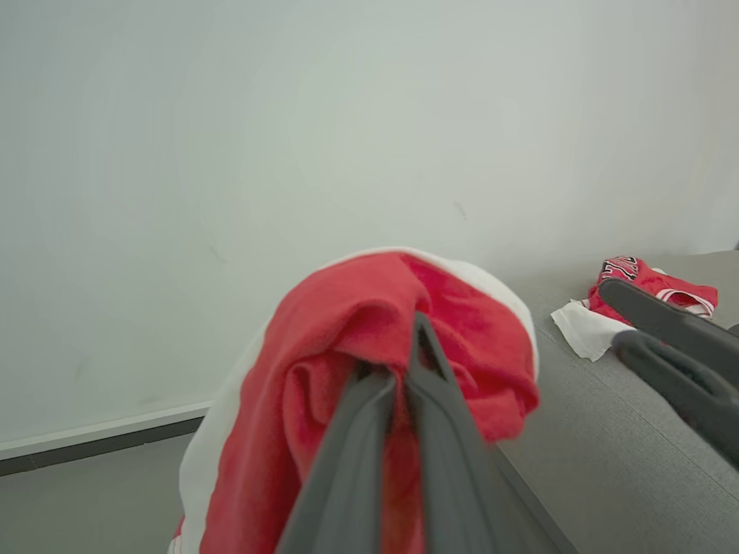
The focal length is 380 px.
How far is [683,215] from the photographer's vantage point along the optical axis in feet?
3.493

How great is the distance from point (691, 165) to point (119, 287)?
1.326 metres

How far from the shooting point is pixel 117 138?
1.508 ft

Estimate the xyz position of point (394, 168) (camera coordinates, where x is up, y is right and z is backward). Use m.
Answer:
(0.178, 0.042, -0.622)

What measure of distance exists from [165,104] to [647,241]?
121.7 centimetres

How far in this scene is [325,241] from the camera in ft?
2.099

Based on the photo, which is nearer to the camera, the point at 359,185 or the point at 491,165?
the point at 359,185

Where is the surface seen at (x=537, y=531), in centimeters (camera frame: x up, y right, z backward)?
(-43.9, 28.9, -60.2)

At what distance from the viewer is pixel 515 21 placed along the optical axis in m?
0.576

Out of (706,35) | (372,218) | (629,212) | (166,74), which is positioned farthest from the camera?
(629,212)

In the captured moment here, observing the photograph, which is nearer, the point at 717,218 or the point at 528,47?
the point at 528,47

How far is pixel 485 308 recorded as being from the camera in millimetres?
110

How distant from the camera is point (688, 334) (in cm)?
13.9

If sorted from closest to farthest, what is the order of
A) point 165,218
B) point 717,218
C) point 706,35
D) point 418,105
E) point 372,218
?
point 165,218 → point 418,105 → point 372,218 → point 706,35 → point 717,218

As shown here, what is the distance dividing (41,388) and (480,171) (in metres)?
0.799

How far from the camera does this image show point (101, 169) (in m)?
0.468

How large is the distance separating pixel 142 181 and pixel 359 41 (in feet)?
1.104

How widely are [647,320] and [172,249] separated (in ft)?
1.851

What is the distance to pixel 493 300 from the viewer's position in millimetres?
112

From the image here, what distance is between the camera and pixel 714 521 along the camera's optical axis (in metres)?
0.360

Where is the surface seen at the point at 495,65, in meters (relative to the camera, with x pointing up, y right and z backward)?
(0.340, 0.202, -0.601)

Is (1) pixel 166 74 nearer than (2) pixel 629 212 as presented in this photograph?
Yes

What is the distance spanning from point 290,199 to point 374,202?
5.52 inches
